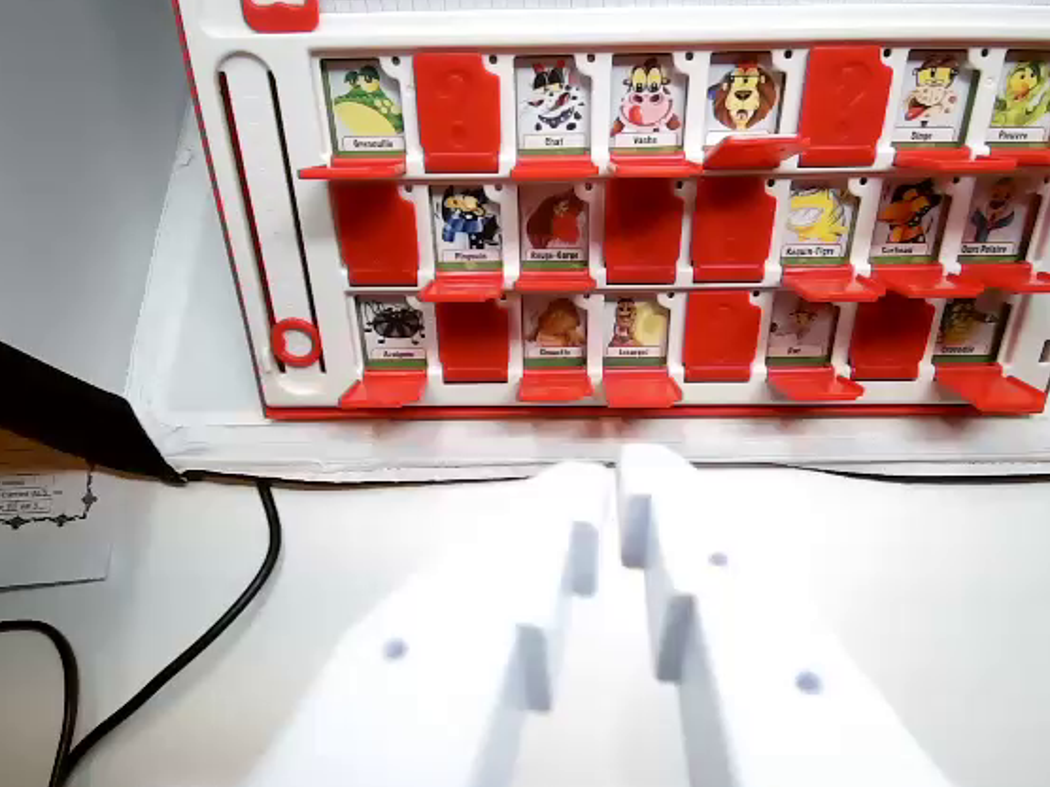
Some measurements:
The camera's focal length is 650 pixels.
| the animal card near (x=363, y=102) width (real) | 0.025 meters |
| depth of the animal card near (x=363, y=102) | 0.222 meters |
